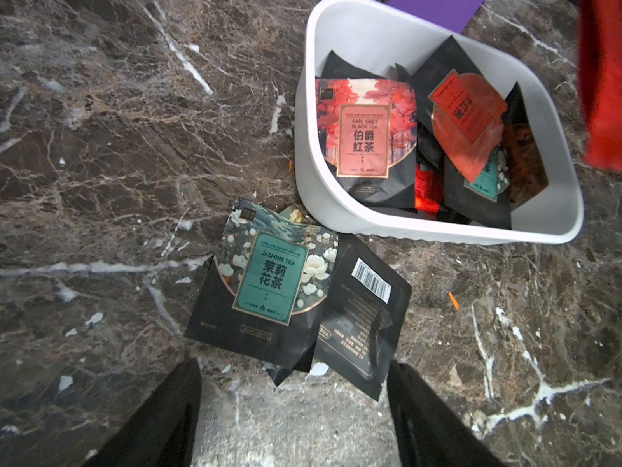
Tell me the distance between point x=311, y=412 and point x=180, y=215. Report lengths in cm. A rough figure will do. 15
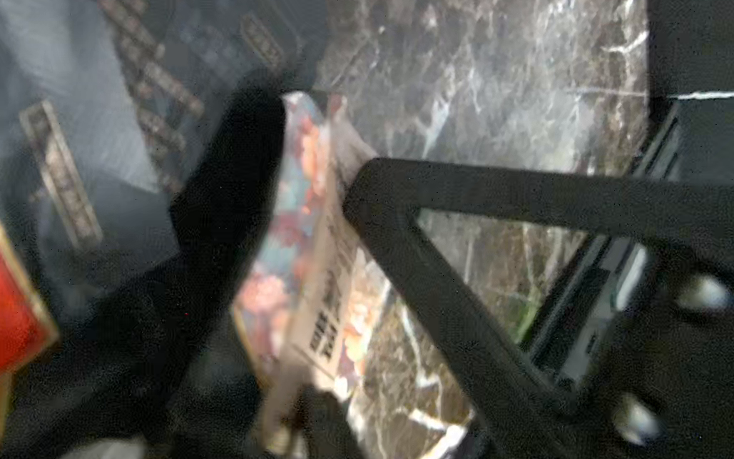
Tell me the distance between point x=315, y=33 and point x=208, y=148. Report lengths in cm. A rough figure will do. 4
